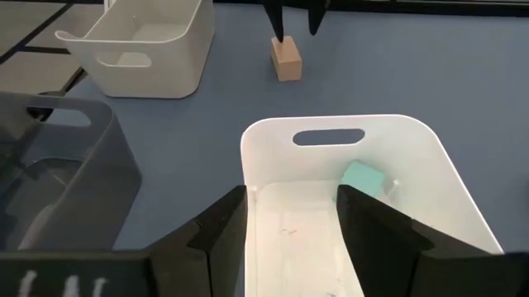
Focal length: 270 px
How far forward along the gripper's axis does the white bin at <136, 45> sit relative to the gripper's fingertips (centimetres)?

Around 19.0 centimeters forward.

I'm trying to aim at the white bin at <136, 45> — tell me the sideways and up/down shift. Answer in centimetres.

Approximately 14.0 centimeters left and 6.1 centimeters up.

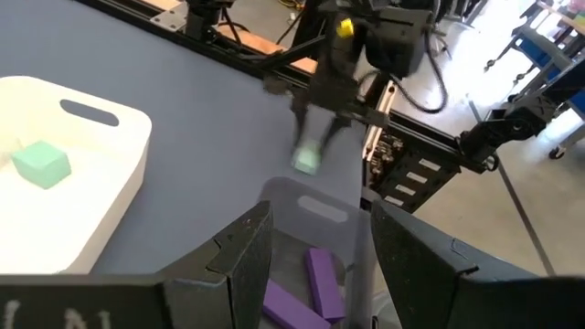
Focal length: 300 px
How far forward along the gripper's axis does the teal block at <306, 160> sit relative to the gripper's fingertips (centimetres)?

Around 30.9 centimeters forward.

